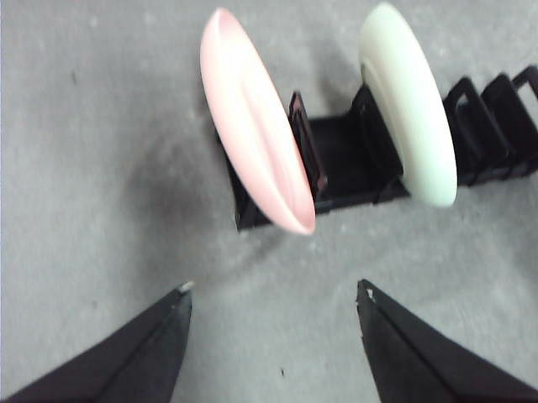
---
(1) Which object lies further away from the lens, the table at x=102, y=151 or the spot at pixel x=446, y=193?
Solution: table at x=102, y=151
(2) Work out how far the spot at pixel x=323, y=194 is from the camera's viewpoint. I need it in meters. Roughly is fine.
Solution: 0.41
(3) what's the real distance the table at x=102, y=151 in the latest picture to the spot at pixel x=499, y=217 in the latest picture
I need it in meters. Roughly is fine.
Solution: 0.47
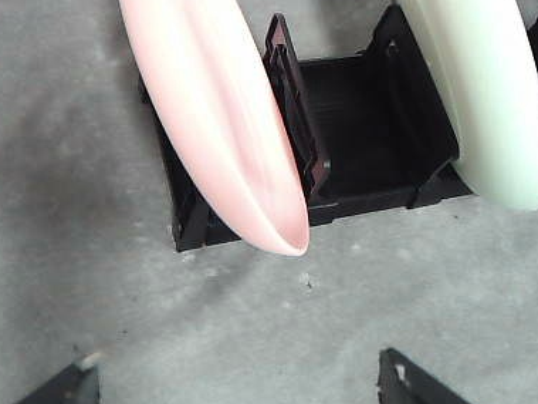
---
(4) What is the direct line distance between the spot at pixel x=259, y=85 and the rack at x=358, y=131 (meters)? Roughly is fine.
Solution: 0.08
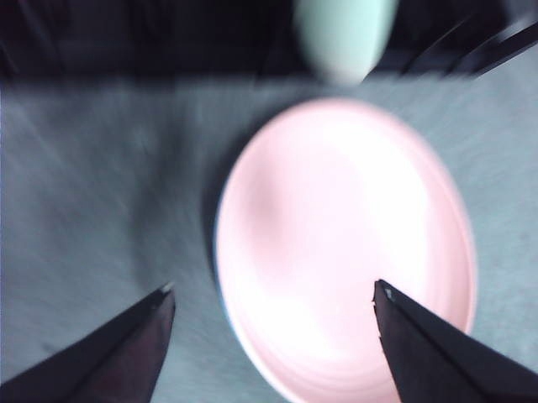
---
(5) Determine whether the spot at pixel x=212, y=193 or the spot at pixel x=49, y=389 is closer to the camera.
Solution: spot at pixel x=49, y=389
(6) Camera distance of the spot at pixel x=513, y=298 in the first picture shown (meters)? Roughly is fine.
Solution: 0.43
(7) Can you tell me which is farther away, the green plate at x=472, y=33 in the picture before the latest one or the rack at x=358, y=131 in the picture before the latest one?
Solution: rack
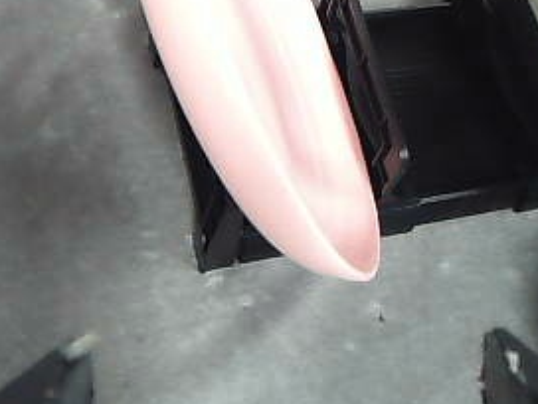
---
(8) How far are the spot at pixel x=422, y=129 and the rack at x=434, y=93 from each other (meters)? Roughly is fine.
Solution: 0.02
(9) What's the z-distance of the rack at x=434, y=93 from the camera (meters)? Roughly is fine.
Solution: 0.45
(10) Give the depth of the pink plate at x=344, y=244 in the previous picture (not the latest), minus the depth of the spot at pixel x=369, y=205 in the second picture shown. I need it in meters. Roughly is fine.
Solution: -0.15
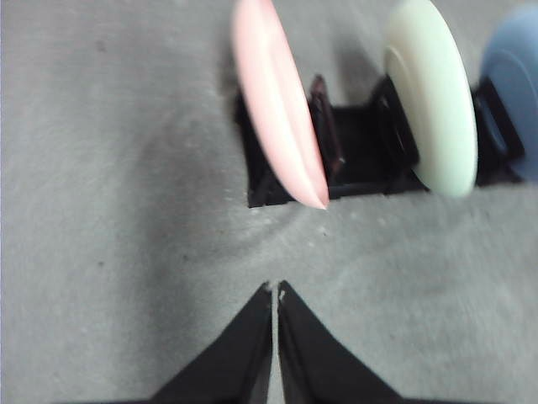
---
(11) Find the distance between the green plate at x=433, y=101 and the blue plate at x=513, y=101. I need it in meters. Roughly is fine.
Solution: 0.17
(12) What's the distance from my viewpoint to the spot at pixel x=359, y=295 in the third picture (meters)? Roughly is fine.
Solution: 0.27
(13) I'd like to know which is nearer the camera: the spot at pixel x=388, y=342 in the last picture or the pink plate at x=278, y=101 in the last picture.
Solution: pink plate at x=278, y=101 in the last picture
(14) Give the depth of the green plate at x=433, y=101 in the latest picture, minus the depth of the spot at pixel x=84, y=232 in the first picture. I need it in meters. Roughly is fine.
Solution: -0.06
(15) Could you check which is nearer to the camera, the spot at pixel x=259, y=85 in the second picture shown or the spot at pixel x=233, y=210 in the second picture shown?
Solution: spot at pixel x=233, y=210 in the second picture shown
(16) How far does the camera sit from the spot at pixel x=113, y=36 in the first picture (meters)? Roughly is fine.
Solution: 0.46
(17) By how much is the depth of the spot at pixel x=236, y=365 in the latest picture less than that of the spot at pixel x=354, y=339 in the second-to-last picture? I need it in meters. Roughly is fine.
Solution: 0.33
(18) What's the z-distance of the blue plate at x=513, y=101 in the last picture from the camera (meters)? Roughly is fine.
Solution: 0.41
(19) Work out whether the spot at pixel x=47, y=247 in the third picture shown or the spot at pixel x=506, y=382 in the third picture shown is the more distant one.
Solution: spot at pixel x=47, y=247 in the third picture shown
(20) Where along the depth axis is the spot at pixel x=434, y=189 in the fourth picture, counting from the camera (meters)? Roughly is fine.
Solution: 0.42
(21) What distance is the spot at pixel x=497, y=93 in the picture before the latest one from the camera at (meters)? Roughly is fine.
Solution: 0.45
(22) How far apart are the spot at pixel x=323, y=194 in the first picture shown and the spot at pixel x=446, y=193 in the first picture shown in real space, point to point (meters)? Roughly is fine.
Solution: 0.13
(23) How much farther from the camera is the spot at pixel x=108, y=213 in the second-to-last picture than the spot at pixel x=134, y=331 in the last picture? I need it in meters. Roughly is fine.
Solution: 0.08
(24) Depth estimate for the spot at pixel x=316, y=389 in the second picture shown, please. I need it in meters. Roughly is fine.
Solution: 0.38
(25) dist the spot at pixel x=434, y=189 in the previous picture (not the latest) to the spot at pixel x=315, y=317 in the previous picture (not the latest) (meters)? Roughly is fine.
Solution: 0.08
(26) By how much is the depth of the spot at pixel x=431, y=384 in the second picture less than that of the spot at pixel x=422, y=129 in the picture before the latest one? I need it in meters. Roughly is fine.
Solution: 0.34
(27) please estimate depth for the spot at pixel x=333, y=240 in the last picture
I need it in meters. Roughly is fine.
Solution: 0.40
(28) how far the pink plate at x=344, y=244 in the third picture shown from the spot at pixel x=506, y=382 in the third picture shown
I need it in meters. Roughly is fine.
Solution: 0.21
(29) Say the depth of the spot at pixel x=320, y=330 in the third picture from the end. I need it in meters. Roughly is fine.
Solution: 0.26
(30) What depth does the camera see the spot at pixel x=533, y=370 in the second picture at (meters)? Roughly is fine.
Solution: 0.42
